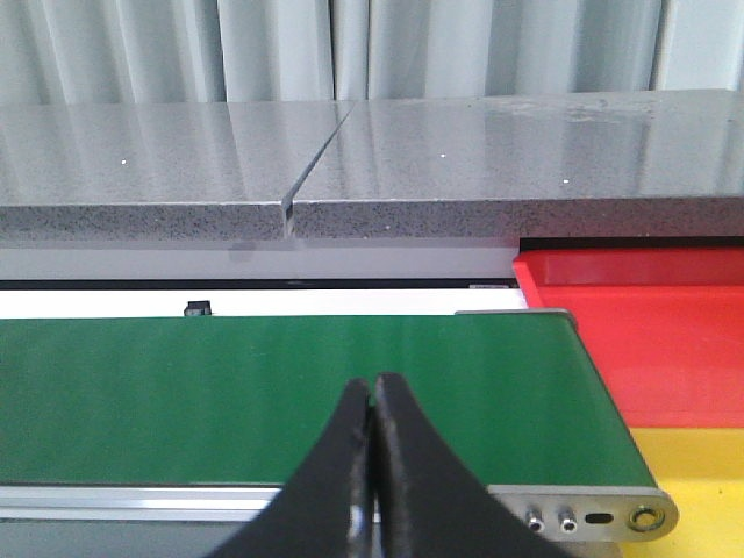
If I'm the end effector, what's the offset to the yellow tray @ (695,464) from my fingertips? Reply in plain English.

7.2 in right, 6.0 in down and 6.9 in forward in the gripper frame.

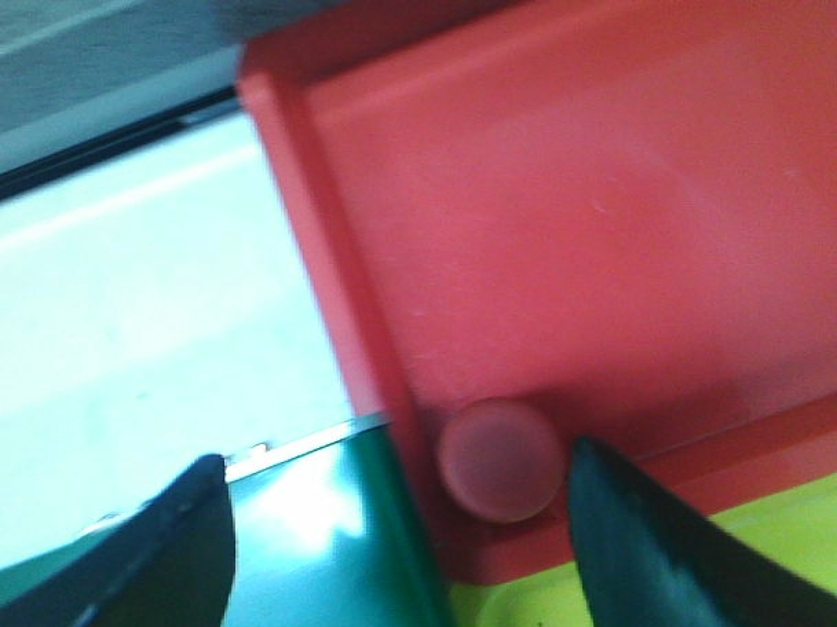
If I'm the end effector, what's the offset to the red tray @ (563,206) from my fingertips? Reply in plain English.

2.8 in right, 0.4 in up and 8.0 in forward in the gripper frame.

